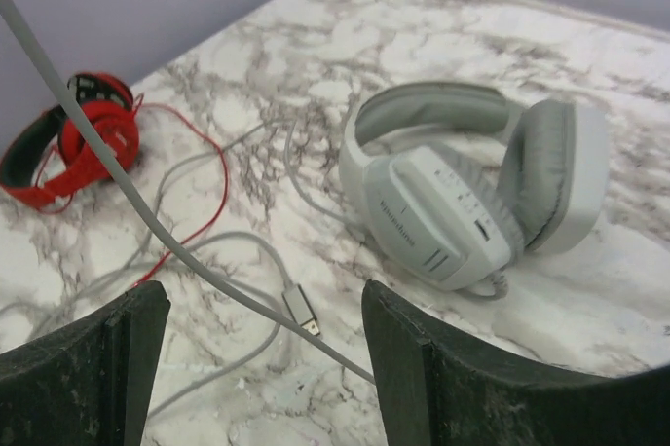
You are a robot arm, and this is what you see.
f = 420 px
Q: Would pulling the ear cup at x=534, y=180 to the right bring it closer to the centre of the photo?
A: no
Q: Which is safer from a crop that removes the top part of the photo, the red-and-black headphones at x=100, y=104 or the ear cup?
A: the ear cup
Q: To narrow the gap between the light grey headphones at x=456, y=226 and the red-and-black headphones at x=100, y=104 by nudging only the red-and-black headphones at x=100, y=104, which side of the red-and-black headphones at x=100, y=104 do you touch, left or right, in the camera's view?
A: left
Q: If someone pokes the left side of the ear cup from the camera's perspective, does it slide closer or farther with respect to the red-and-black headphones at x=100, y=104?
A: farther
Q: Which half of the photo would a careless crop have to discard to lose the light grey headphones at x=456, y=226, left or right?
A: right
